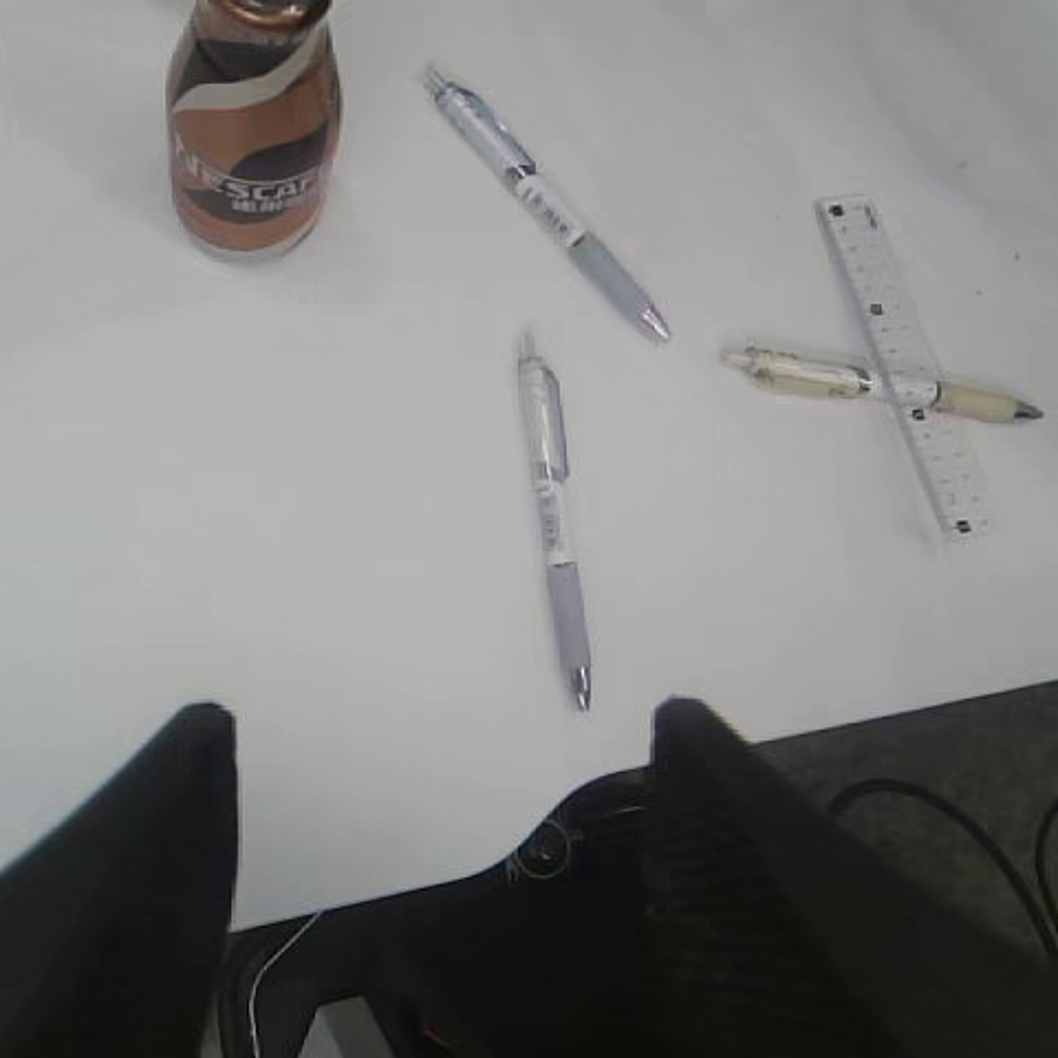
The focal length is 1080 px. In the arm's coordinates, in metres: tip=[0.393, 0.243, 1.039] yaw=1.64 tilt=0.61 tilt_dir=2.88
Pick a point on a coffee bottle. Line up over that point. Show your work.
Coffee bottle: at (254, 78)
Going straight down, the gripper lands at: (267, 734)
Gap right in the image ≈ -0.018 m
Gap up in the image ≈ 0.188 m
Image right, in the arm's axes = (cos(yaw), sin(yaw)) = (cos(1.64), sin(1.64)) = (-0.069, 0.998)
Image up, in the arm's axes = (-sin(yaw), cos(yaw)) = (-0.998, -0.069)
Move = gap right * image right + gap up * image up = -0.018 * (-0.069, 0.998) + 0.188 * (-0.998, -0.069) = (-0.186, -0.031) m
New position = tip + move = (0.393, 0.243) + (-0.186, -0.031) = (0.207, 0.212) m
Distance to move = sqrt((-0.186)^2 + (-0.031)^2) = 0.189 m
Lined up to begin with (within 0.02 m)? 0.189 >= 0.02, so no
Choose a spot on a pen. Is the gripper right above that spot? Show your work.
Pen: at (474, 120)
Going straight down, the gripper lands at: (267, 734)
Gap right in the image ≈ 0.076 m
Gap up in the image ≈ 0.247 m
Image right, in the arm's axes = (cos(yaw), sin(yaw)) = (cos(1.64), sin(1.64)) = (-0.069, 0.998)
Image up, in the arm's axes = (-sin(yaw), cos(yaw)) = (-0.998, -0.069)
Move = gap right * image right + gap up * image up = 0.076 * (-0.069, 0.998) + 0.247 * (-0.998, -0.069) = (-0.252, 0.059) m
New position = tip + move = (0.393, 0.243) + (-0.252, 0.059) = (0.141, 0.302) m
Distance to move = sqrt((-0.252)^2 + 0.059^2) = 0.259 m
Lined up (within 0.02 m)? 0.259 >= 0.02, so no
